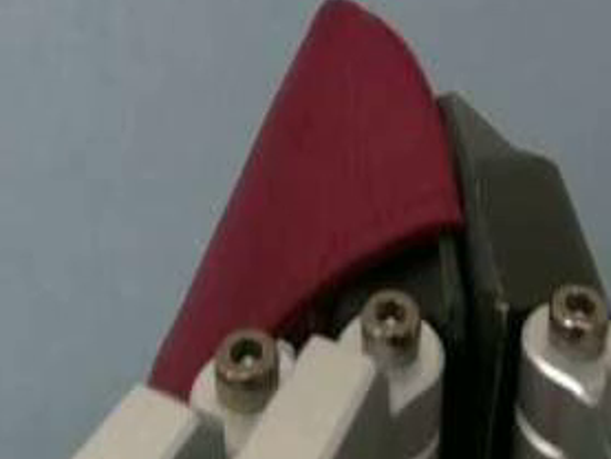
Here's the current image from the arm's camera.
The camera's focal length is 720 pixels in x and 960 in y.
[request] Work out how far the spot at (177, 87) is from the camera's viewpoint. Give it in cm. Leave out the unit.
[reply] 49
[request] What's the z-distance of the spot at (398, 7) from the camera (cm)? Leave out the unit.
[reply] 50
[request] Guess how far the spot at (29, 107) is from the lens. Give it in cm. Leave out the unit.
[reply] 48
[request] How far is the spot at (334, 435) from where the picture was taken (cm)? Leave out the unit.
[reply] 8
